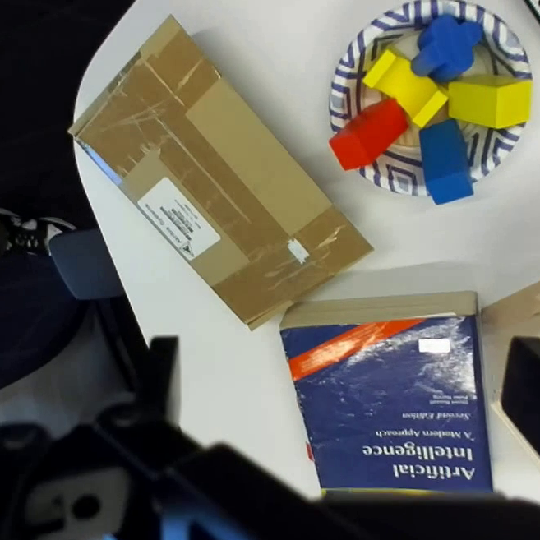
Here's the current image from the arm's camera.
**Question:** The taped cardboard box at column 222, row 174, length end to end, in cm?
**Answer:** 25.6

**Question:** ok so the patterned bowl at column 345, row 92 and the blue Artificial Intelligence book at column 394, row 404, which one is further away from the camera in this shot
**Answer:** blue Artificial Intelligence book

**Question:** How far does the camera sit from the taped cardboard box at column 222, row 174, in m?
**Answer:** 0.528

